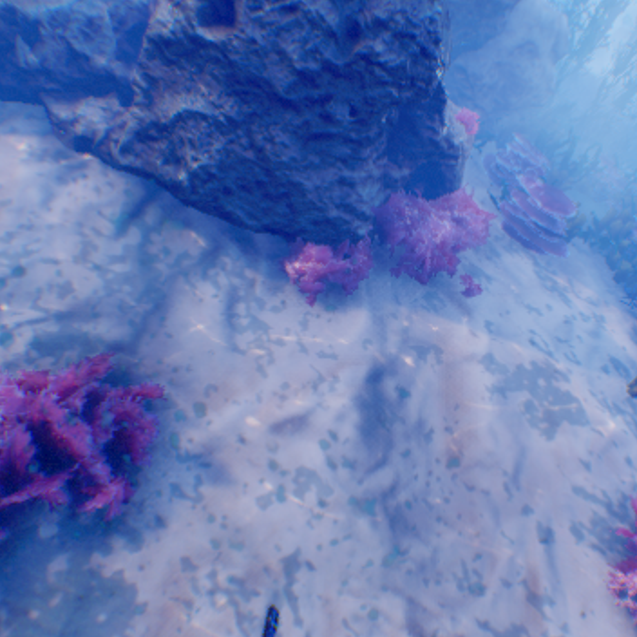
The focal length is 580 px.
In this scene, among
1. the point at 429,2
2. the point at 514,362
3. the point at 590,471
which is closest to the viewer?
the point at 429,2

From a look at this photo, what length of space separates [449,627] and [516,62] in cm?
1106

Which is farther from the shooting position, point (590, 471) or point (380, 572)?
point (590, 471)

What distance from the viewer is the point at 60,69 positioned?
7.36 m

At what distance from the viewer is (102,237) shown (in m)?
6.68

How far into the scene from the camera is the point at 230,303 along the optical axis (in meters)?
6.63

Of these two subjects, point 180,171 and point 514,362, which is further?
point 514,362

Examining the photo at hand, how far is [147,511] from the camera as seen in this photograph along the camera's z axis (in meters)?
4.82

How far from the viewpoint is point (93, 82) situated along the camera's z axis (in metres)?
7.46

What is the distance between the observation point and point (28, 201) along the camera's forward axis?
22.3 ft

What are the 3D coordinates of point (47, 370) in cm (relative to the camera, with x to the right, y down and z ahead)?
(-223, 45, 541)

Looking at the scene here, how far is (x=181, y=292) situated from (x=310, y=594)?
134 inches

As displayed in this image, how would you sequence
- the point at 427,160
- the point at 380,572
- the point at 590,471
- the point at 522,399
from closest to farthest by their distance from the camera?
the point at 380,572 < the point at 590,471 < the point at 522,399 < the point at 427,160

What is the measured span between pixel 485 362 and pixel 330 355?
1.96 m

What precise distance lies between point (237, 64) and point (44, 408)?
3.53 metres

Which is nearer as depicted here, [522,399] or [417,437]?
[417,437]

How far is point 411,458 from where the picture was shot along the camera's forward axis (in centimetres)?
584

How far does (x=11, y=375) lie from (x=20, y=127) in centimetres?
406

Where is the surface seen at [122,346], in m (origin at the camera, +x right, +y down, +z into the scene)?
(-1.79, 0.27, 5.92)

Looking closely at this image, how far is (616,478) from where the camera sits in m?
6.21

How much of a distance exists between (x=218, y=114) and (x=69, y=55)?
2.38m

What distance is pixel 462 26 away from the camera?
10026mm

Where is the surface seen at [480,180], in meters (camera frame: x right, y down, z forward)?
(3.29, -2.76, 11.21)
